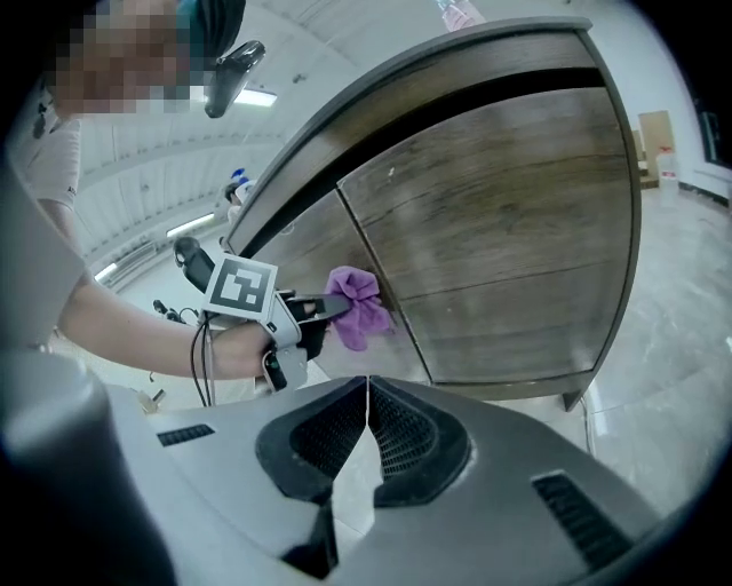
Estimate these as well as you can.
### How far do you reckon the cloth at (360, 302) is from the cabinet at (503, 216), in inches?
8.9in

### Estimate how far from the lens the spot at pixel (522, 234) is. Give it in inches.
6.0in

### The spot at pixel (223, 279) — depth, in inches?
5.7in

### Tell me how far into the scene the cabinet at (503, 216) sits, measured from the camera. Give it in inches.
6.1in

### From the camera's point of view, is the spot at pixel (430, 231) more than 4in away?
yes

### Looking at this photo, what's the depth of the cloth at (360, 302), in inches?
10.8in

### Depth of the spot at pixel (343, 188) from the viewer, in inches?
8.3in

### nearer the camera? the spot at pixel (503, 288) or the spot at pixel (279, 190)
the spot at pixel (503, 288)

